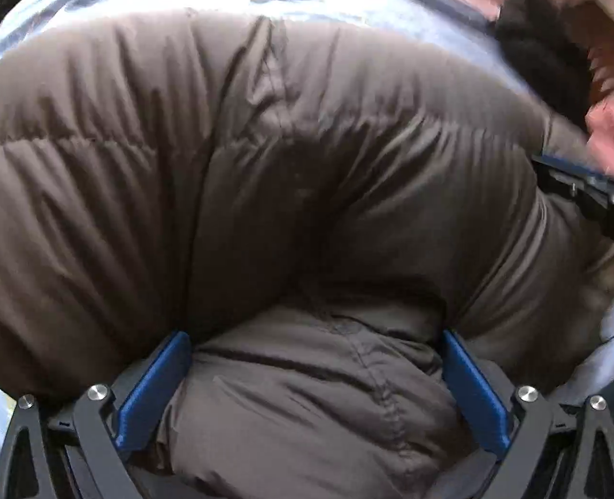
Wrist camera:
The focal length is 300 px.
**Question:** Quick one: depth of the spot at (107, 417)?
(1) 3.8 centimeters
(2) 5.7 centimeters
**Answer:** (2) 5.7 centimeters

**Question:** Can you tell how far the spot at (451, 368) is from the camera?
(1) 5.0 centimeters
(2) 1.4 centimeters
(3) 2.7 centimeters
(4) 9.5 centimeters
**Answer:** (4) 9.5 centimeters

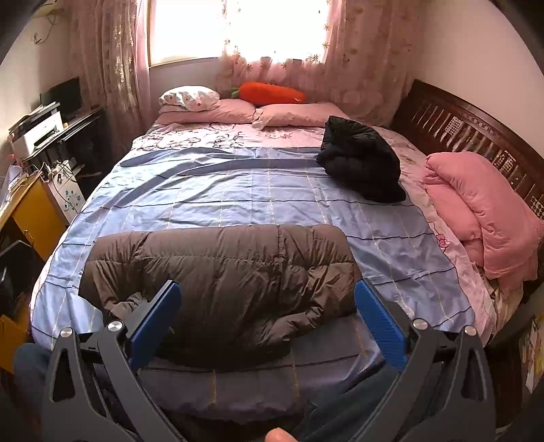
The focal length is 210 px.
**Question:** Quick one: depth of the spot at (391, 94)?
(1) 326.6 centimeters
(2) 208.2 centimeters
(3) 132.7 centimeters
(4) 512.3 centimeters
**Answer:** (3) 132.7 centimeters

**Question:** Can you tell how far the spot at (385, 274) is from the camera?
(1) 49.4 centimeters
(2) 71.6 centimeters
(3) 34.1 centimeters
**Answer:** (1) 49.4 centimeters

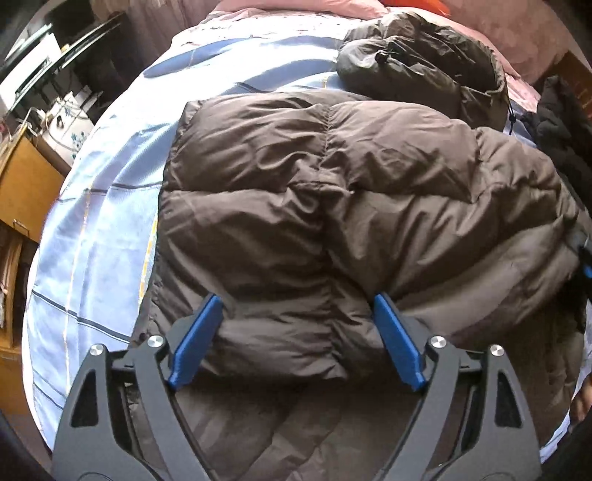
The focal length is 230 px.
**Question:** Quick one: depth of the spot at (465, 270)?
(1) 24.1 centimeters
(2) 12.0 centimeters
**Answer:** (2) 12.0 centimeters

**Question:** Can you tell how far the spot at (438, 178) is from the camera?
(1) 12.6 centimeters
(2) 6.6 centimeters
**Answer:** (1) 12.6 centimeters

